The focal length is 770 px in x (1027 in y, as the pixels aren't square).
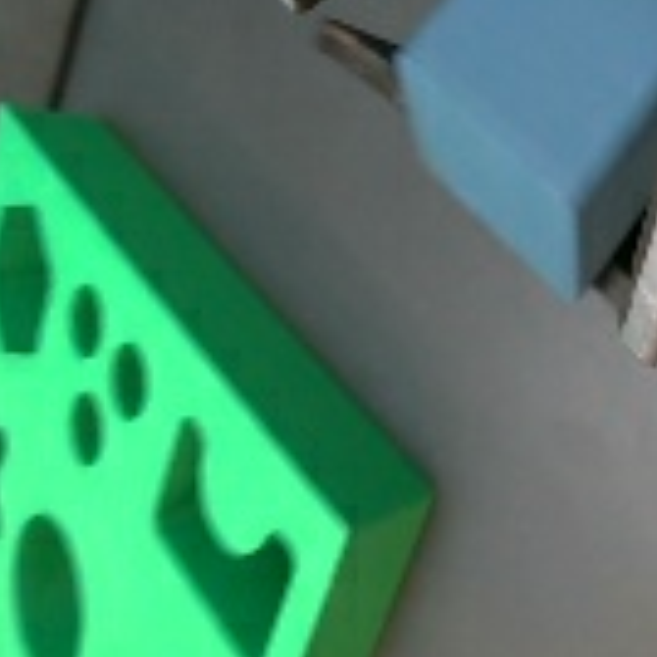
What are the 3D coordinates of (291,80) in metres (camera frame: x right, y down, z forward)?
(-0.014, -0.074, 0.307)

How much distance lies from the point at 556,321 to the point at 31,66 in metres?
0.289

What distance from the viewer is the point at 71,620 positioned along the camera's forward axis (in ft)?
1.212

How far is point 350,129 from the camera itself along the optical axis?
0.946 feet

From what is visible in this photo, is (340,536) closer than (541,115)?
No

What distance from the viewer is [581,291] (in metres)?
0.161

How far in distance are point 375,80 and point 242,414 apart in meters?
0.100

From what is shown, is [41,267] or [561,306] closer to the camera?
[561,306]

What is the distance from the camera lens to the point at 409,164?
10.70 inches

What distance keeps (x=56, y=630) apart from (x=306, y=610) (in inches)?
6.66

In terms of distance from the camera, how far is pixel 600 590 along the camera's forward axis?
23.1cm

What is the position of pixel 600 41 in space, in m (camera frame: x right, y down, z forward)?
(0.055, -0.044, 0.149)

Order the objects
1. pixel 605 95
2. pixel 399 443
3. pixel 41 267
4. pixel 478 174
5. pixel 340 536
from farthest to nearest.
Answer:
pixel 41 267
pixel 399 443
pixel 340 536
pixel 478 174
pixel 605 95

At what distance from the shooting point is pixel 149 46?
36.4 cm

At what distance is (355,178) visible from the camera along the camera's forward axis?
28.8cm

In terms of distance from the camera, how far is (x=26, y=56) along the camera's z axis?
396 mm

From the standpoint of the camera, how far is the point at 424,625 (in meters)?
0.275

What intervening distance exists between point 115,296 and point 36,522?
0.322ft

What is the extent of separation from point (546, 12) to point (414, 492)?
14.2 centimetres

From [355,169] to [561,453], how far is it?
110 mm

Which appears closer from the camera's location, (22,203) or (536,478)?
(536,478)

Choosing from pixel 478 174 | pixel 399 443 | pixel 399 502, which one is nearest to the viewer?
pixel 478 174

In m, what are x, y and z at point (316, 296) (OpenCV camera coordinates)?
(-0.004, -0.010, 0.303)
